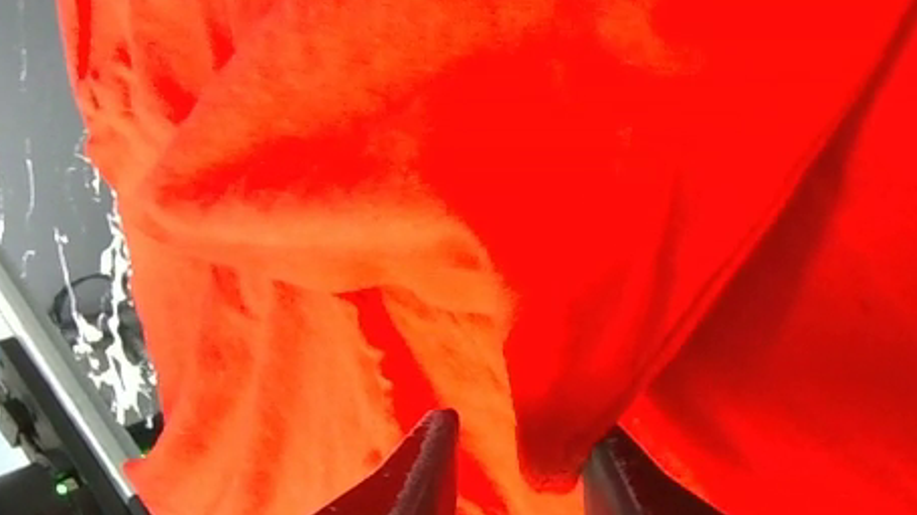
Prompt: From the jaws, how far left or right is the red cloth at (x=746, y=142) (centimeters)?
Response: 3.7 to the right

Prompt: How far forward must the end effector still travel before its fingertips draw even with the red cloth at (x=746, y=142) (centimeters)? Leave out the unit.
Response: 2.1

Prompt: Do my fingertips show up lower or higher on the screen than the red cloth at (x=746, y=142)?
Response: lower

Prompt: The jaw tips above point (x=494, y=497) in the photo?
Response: yes

